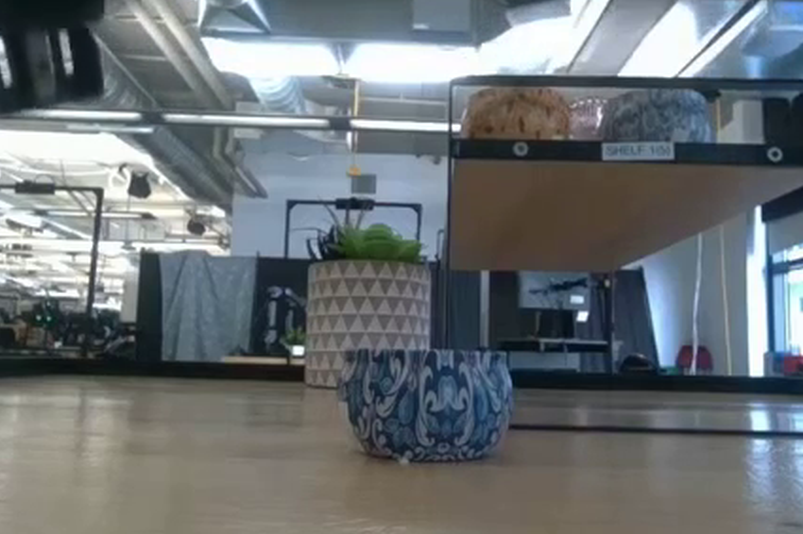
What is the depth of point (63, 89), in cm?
29.8
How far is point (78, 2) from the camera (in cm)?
27.4
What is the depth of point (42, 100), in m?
0.294
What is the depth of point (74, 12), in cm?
27.5
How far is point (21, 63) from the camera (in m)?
0.294
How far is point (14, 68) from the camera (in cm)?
29.2
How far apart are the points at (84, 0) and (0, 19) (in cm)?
3.6
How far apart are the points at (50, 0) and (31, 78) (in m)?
0.046
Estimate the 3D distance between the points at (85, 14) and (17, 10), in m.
0.029
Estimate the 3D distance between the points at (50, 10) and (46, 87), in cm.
4.3
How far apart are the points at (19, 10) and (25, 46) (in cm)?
3.2
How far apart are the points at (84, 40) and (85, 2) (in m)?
0.036
